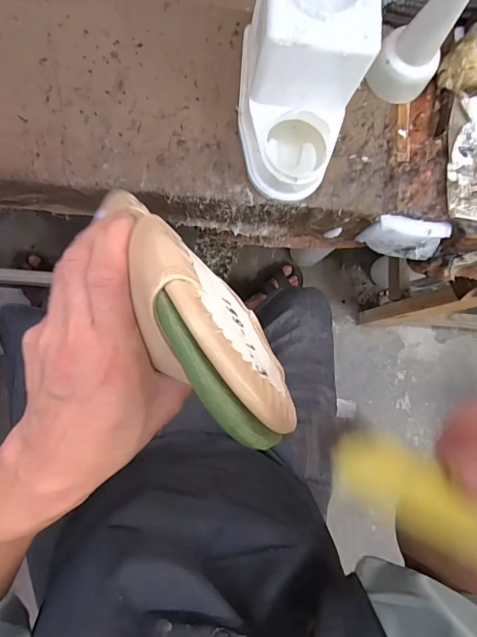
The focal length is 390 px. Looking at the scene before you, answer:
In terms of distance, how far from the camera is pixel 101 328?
6.96 inches

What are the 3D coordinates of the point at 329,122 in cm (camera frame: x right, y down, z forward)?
(9.3, -20.4, 41.3)

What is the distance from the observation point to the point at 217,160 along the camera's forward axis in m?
0.427

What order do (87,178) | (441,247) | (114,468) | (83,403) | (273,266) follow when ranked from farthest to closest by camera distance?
1. (273,266)
2. (441,247)
3. (87,178)
4. (114,468)
5. (83,403)

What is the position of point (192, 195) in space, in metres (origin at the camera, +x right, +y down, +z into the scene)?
(-0.051, -0.134, 0.419)

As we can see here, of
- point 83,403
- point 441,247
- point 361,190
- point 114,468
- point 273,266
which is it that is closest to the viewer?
point 83,403

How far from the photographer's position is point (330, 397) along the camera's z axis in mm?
586

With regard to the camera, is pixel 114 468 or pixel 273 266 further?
pixel 273 266

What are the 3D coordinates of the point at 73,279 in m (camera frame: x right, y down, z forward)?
(-0.078, -0.019, 0.178)

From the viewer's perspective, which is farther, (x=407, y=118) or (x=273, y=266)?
(x=273, y=266)

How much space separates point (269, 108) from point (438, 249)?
0.891 ft

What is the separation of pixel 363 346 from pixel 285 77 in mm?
900

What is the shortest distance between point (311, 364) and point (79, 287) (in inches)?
17.68

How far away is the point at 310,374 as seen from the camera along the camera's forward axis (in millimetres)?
570

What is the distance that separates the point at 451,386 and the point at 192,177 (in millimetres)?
1050

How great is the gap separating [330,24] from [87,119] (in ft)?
0.831

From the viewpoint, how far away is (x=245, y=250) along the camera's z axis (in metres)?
1.119

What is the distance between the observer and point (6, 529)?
20.3 centimetres

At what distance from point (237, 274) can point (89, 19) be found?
2.455 feet

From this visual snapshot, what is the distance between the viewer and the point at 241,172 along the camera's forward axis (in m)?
0.429

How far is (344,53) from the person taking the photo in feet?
1.121

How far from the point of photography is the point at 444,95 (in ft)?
1.510

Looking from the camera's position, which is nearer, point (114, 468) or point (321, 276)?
point (114, 468)
